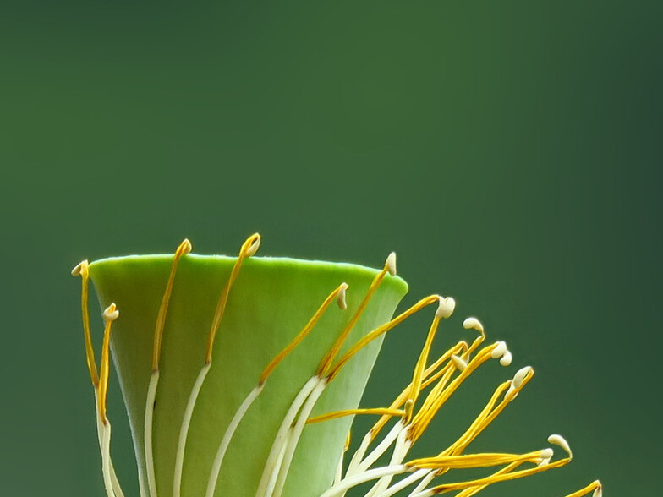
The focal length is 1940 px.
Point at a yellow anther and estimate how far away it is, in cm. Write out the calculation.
Position in the image: (166, 303)
Endpoints: (151, 369), (184, 238)
Size in pixels = √((184 − 151)² + (369 − 238)²) = 135 px
True size ≈ 1.3 cm
Depth = focal length × true size / size in pixels = 1940 × 1.3 / 135 = 18.7 cm
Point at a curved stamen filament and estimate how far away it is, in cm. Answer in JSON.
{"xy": [191, 404], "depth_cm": 19.4}
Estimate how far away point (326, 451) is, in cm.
20.6
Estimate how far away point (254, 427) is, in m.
0.199
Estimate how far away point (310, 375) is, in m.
0.199
